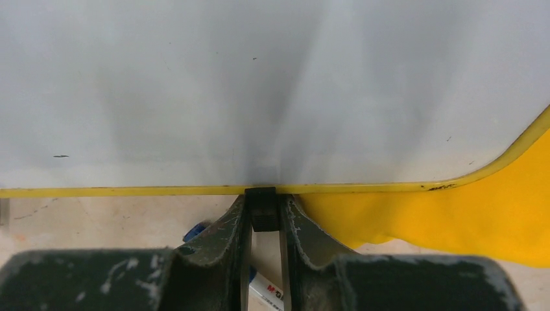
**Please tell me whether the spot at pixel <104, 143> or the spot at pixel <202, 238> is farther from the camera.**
the spot at pixel <104, 143>

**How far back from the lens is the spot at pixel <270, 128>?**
10.0cm

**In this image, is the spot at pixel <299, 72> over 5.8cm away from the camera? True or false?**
true

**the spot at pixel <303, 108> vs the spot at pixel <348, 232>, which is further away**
the spot at pixel <348, 232>

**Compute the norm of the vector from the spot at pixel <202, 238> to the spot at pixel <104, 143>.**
6.1cm

